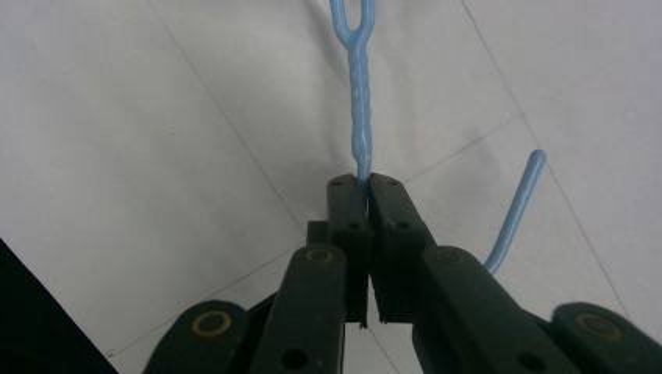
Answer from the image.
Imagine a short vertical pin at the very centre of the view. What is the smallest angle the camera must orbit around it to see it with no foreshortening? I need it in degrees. around 78°
